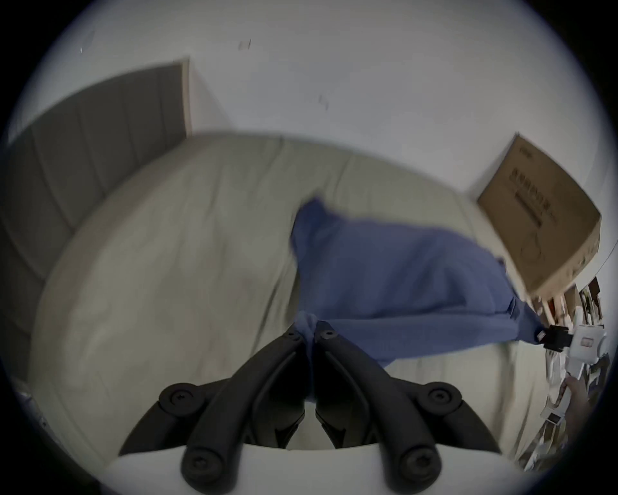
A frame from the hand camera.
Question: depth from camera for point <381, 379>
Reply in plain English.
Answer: Roughly 53 mm.

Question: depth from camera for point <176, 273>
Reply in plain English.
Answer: Roughly 207 mm.

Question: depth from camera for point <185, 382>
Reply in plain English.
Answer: Roughly 129 mm.

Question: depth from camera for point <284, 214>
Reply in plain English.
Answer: Roughly 316 mm.

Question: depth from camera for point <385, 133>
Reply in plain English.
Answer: Roughly 602 mm.

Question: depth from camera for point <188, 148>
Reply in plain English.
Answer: Roughly 469 mm.

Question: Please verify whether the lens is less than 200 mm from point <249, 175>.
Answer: Nope.

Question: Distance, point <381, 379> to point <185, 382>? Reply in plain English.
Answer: 198 mm or so.

